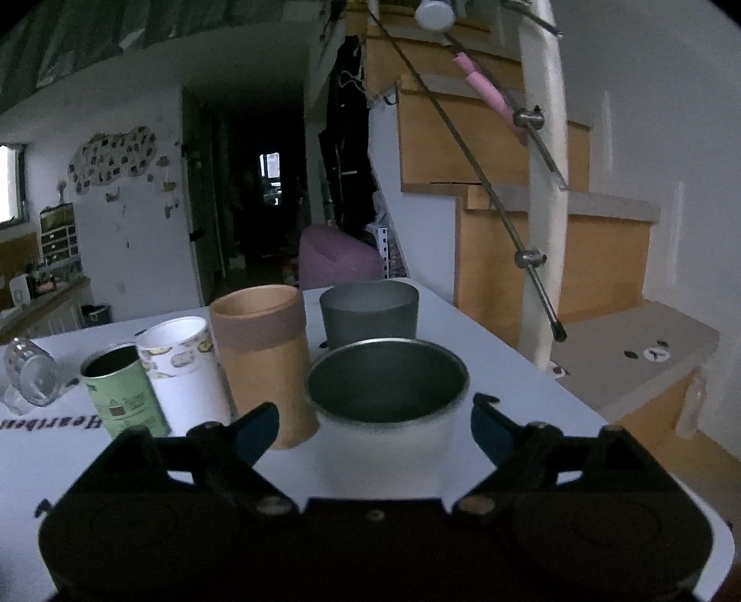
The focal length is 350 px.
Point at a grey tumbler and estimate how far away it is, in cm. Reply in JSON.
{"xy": [368, 313], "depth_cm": 23.1}
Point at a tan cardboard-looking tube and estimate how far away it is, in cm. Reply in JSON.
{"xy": [264, 361], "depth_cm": 22.8}
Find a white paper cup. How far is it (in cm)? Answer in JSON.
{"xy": [185, 371], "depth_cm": 22.5}
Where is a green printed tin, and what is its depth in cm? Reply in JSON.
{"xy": [123, 394], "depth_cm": 22.4}
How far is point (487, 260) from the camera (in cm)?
50.7
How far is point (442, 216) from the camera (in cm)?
53.9
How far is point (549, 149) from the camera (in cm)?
31.8
